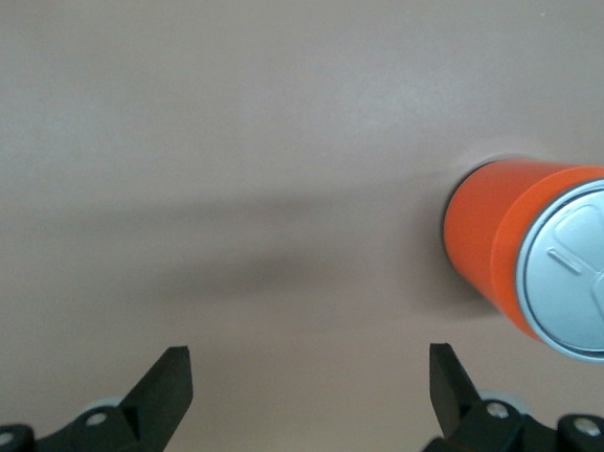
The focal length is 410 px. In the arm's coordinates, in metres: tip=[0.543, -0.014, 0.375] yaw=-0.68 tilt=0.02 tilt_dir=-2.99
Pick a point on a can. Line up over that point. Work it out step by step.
Can: pixel (563, 243)
Where the gripper would land: (330, 210)
Offset right in the image ≈ 0.204 m
Offset up in the image ≈ -0.002 m
Image right, in the arm's axes = (cos(yaw), sin(yaw)) = (cos(-0.68), sin(-0.68)) = (0.778, -0.629)
Image up, in the arm's axes = (-sin(yaw), cos(yaw)) = (0.629, 0.778)
Move = offset right * image right + offset up * image up = 0.204 * (0.778, -0.629) + (-0.002) * (0.629, 0.778) = (0.157, -0.130) m
New position = tip + move = (0.543, -0.014) + (0.157, -0.130) = (0.700, -0.144) m
Length of the move = sqrt(0.157^2 + (-0.130)^2) = 0.204 m
Lined up before the move (within 0.02 m)? 0.204 >= 0.02, so no
